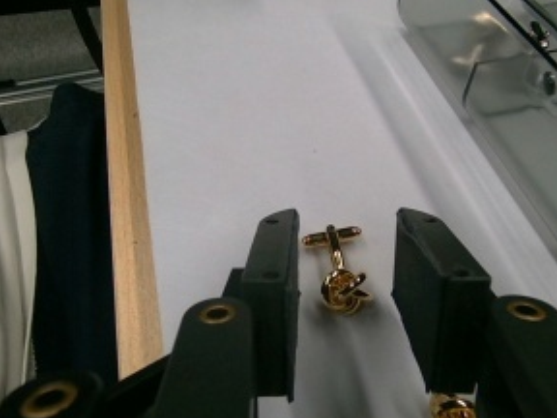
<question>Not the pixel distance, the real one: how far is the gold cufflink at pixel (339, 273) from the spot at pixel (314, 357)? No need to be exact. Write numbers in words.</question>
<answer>One inch.</answer>
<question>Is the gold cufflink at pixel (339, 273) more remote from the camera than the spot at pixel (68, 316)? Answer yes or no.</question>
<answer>No.</answer>
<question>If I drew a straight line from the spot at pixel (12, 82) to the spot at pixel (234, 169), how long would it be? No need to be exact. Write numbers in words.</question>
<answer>Fifty-five inches.</answer>
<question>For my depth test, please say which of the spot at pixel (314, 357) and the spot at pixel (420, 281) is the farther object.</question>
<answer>The spot at pixel (314, 357).</answer>
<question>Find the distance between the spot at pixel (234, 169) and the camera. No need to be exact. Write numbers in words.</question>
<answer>Six inches.</answer>
